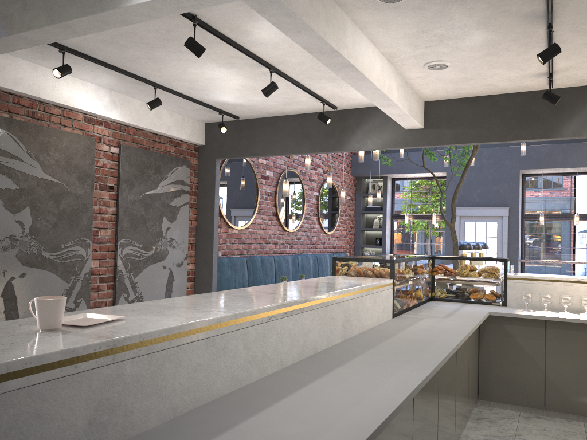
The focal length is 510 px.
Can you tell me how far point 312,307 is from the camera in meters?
2.60

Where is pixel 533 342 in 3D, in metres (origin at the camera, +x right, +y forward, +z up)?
(2.05, 4.32, -1.00)

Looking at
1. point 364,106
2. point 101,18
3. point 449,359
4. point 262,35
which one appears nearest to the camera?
point 101,18

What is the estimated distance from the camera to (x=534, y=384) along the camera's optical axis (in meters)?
4.31

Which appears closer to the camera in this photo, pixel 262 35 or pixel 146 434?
pixel 146 434

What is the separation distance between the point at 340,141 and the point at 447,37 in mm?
2345

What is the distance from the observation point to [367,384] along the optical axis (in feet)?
6.87

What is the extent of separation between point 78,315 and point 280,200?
743 cm

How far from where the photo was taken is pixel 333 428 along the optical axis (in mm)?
1592

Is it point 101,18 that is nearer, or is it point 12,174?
point 101,18

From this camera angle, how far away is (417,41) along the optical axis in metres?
3.96

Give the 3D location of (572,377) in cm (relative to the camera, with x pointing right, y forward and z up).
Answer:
(230, 418, -126)

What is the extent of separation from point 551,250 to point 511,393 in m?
7.62

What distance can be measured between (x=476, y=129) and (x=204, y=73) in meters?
2.86

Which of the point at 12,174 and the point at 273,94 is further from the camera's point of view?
the point at 273,94

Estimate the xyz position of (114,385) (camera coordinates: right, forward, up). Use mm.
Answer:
(-501, 1425, -452)

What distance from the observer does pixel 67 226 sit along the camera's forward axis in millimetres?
5104

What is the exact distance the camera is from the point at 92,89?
5287mm

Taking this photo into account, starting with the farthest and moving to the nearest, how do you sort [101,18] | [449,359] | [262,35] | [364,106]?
[364,106]
[262,35]
[449,359]
[101,18]

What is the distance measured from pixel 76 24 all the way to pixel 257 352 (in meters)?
2.30

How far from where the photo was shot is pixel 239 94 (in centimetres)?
554

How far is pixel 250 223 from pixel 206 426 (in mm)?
6642

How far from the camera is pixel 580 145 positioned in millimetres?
10148
